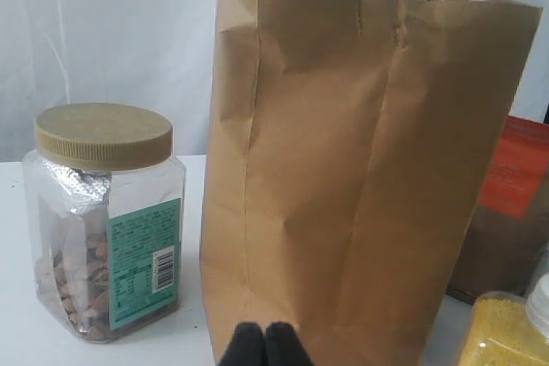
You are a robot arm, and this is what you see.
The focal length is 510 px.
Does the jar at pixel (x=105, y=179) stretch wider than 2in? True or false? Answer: True.
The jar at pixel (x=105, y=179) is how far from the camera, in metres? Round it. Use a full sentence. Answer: The camera is separated from the jar at pixel (x=105, y=179) by 0.34m.
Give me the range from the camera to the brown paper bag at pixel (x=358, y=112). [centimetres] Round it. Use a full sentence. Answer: The camera sees the brown paper bag at pixel (x=358, y=112) at a depth of 27cm.
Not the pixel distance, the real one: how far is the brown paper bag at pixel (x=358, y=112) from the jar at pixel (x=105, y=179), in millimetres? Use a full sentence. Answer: The distance of the brown paper bag at pixel (x=358, y=112) from the jar at pixel (x=105, y=179) is about 171mm.
